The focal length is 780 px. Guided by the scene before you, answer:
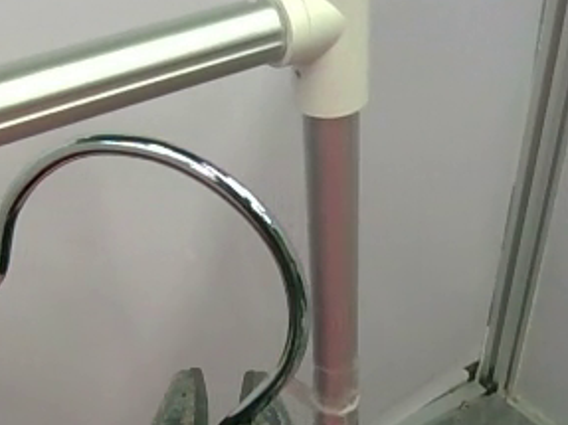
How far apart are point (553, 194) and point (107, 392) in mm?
475

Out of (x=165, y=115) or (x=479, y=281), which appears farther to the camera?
(x=479, y=281)

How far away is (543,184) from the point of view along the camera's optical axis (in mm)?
766

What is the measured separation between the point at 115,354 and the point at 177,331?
0.051 meters

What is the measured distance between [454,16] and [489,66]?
7.4 cm

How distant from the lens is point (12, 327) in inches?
19.00

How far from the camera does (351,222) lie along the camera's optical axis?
293 mm

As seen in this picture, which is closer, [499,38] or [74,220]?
[74,220]

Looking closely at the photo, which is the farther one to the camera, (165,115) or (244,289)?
(244,289)

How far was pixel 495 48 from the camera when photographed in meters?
0.679

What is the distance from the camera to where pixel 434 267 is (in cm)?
76.0

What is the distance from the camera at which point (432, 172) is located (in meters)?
0.694

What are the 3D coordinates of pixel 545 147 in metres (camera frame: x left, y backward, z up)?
(-0.244, -0.747, 0.060)

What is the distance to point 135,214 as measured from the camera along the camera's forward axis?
50.6cm

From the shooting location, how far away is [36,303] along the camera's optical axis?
485 mm

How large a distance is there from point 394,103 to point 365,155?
0.046 meters

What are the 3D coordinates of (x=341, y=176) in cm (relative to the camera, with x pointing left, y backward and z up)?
(-2.0, -28.0, 1.2)

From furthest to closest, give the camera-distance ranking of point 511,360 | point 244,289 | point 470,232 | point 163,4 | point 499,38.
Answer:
point 511,360, point 470,232, point 499,38, point 244,289, point 163,4

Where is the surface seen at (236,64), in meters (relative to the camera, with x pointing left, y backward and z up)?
(0.014, -0.232, 0.043)

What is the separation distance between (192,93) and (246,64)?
26.9 cm

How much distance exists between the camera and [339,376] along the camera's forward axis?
0.339 metres

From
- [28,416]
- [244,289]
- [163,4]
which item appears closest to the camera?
[163,4]

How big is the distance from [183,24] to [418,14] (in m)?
0.412
